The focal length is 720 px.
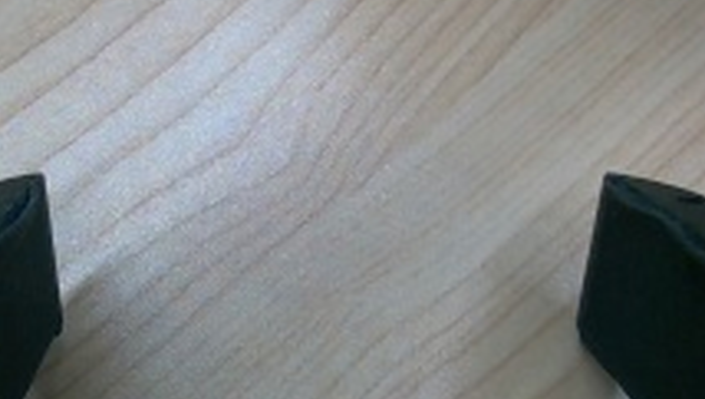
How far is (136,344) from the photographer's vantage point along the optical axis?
9.7 cm

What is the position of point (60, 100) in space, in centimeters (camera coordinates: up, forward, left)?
(1.6, 11.3, 4.8)

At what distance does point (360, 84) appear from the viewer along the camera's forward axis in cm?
12.1

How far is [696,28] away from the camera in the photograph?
13.4 cm

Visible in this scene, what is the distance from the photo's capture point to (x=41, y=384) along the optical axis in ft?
0.30

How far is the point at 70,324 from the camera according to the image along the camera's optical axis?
0.10 metres

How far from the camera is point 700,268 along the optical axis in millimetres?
76

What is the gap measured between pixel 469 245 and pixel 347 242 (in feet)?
0.06

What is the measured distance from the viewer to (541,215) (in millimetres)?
113

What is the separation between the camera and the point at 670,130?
0.405 feet

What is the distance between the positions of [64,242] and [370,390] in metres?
0.05

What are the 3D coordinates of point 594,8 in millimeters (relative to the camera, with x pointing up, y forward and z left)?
(34, 134, -42)

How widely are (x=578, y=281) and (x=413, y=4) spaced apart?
2.20 inches

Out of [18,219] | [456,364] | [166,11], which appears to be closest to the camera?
[18,219]

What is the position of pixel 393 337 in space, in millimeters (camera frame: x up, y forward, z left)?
(-20, 101, -6)

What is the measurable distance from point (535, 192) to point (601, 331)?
0.084 feet

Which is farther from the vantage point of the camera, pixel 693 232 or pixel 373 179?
pixel 373 179

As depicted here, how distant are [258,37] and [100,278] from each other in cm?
5.0

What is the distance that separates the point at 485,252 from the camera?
0.11 metres

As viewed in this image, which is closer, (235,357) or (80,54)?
(235,357)

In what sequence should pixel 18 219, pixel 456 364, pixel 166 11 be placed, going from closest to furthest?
pixel 18 219
pixel 456 364
pixel 166 11

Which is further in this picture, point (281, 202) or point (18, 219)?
point (281, 202)

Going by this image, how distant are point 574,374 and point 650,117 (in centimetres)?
4.7
